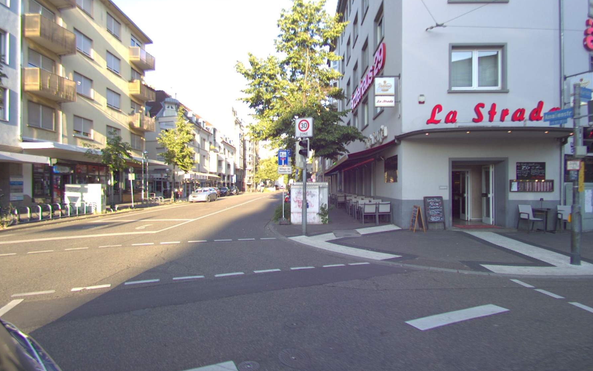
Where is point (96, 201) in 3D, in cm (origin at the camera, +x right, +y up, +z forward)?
(-1117, -89, 1850)

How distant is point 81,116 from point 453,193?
25.4 meters

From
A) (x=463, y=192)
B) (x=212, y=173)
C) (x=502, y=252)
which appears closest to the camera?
(x=502, y=252)

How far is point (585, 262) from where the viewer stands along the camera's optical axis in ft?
22.3

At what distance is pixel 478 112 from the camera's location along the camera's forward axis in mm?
10295

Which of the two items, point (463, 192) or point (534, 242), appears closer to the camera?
point (534, 242)

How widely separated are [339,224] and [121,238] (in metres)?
7.88

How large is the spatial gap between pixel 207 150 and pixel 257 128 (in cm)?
4335

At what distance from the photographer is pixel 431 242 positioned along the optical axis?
9.51 meters

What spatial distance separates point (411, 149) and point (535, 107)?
4.51 m

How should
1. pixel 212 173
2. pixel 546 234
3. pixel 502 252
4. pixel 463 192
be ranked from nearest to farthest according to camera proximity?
1. pixel 502 252
2. pixel 546 234
3. pixel 463 192
4. pixel 212 173

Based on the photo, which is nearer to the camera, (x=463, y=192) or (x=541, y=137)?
(x=541, y=137)

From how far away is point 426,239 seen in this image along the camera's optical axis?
991 cm

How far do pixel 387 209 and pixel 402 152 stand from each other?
221 cm

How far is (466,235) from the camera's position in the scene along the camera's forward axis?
10.7m

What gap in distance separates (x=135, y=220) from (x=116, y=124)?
673 inches

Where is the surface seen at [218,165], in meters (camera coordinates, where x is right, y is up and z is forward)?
(-15.59, 3.91, 66.43)

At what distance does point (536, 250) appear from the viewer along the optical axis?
8.45 metres

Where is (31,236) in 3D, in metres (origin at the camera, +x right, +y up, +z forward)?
(-8.90, -1.67, 11.13)

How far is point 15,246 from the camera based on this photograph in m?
8.99

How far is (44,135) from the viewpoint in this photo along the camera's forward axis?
820 inches

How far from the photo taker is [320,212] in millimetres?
13232

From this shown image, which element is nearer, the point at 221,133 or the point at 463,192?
the point at 463,192
